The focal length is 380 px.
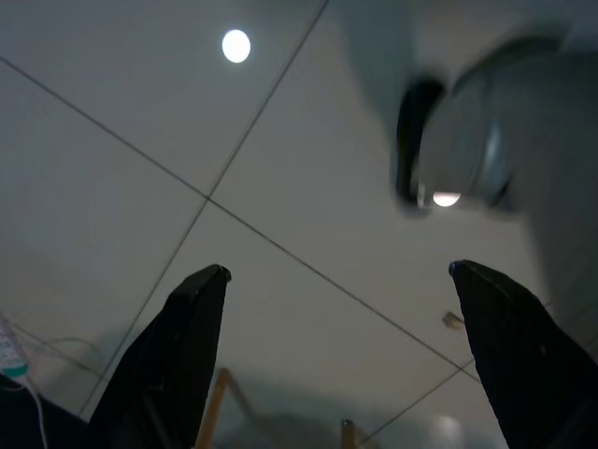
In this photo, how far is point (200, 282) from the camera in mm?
94

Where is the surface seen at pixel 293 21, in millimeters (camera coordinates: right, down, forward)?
(-14, -283, 546)

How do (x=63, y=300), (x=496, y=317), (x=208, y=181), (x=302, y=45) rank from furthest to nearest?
(x=63, y=300)
(x=208, y=181)
(x=302, y=45)
(x=496, y=317)

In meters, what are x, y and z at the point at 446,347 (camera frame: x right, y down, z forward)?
(0.284, 0.254, 0.760)

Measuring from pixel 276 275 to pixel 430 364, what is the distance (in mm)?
369

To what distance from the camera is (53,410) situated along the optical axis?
3.276 feet

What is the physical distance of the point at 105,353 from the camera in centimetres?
90.5

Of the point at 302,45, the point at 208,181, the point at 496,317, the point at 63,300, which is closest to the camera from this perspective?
the point at 496,317

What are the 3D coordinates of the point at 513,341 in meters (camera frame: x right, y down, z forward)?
(0.043, 0.025, 0.078)

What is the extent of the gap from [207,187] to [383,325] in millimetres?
429

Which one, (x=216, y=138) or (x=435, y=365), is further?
(x=435, y=365)

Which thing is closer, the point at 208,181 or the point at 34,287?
the point at 208,181

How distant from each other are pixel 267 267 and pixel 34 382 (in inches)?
29.07

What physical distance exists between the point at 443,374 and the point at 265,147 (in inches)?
23.07

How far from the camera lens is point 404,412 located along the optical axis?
85.1 cm

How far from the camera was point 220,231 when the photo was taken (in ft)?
2.349

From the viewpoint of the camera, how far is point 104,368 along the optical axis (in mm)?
924

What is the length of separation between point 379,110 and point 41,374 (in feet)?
3.370

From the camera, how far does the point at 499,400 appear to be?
0.083 m

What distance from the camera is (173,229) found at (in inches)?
28.80

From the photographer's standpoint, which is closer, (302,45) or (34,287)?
(302,45)

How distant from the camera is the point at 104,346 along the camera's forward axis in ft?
2.947

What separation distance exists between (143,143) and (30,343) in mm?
637
